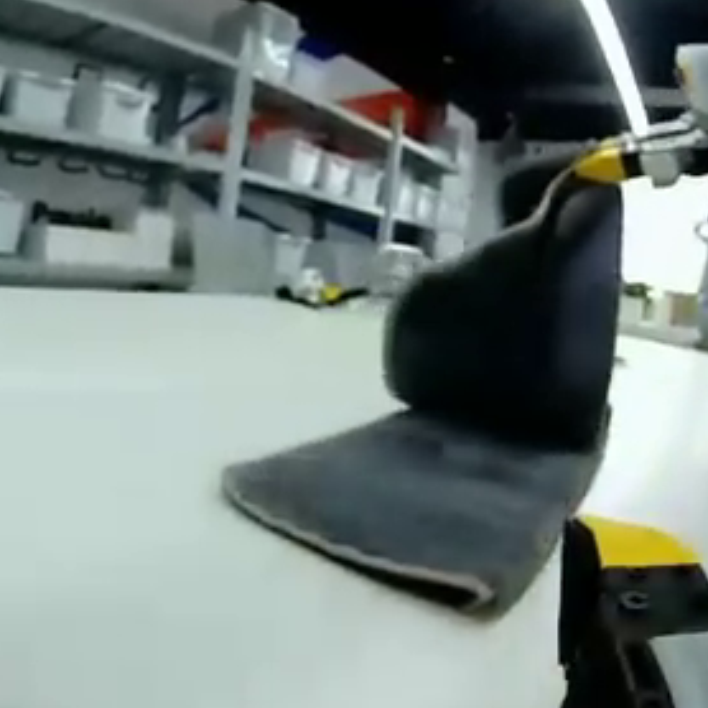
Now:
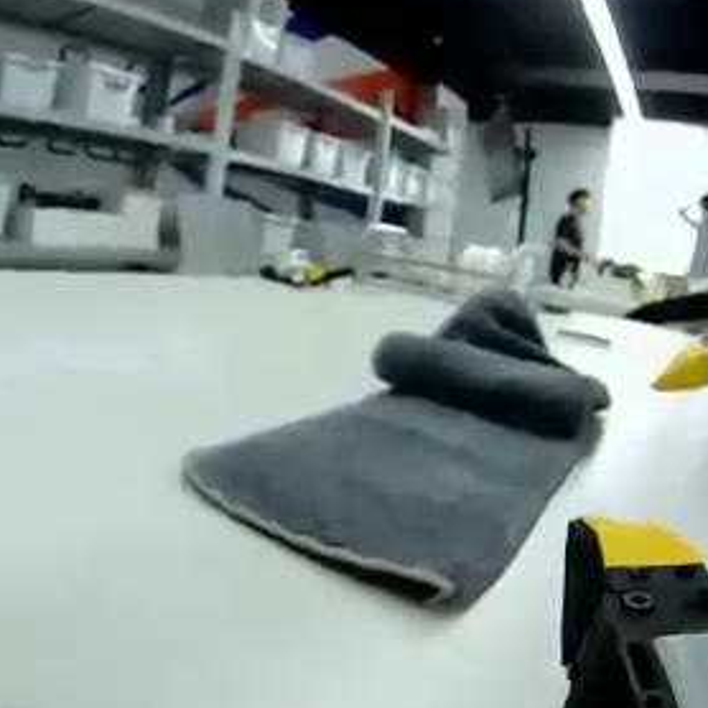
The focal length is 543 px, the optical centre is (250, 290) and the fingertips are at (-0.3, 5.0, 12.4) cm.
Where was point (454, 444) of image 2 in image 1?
[478, 459]
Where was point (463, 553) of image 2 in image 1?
[494, 563]
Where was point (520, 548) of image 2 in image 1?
[549, 558]
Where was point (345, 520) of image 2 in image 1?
[377, 531]
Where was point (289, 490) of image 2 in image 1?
[322, 502]
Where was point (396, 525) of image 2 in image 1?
[426, 536]
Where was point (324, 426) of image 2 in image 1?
[349, 442]
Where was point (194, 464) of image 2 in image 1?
[231, 479]
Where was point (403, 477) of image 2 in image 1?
[430, 490]
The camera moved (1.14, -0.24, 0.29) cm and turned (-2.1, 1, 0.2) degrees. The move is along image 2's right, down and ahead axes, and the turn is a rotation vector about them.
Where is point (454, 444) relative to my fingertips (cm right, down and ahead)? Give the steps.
In image 1: (478, 459)
Lens distortion: too large to triangulate
Depth by eye ~ 34.2 cm
Right of the camera ~ 13.9 cm
Down from the camera ~ 10.5 cm
Offset = (right, down, depth) - fingertips = (13.9, 10.5, 34.2) - (-0.3, 5.0, 12.4) = (14.2, 5.5, 21.8) cm
Between the fingers? no
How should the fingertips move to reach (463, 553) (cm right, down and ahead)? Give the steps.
In image 1: (494, 563)
Lens distortion: too large to triangulate
Depth by eye ~ 20.9 cm
Right of the camera ~ 9.5 cm
Down from the camera ~ 11.8 cm
Offset = (right, down, depth) - fingertips = (9.5, 11.8, 20.9) - (-0.3, 5.0, 12.4) = (9.8, 6.8, 8.5) cm
Between the fingers? no
